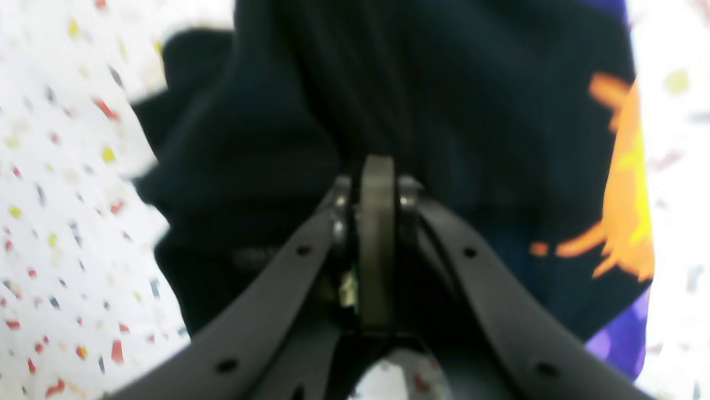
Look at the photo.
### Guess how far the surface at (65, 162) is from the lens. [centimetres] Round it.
28 cm

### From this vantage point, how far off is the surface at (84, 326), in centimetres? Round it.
30 cm

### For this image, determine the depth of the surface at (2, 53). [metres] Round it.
0.27 m

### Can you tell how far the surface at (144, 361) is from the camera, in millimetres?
287 mm

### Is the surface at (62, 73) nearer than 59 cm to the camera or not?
yes

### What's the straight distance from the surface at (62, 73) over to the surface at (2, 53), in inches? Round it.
2 in

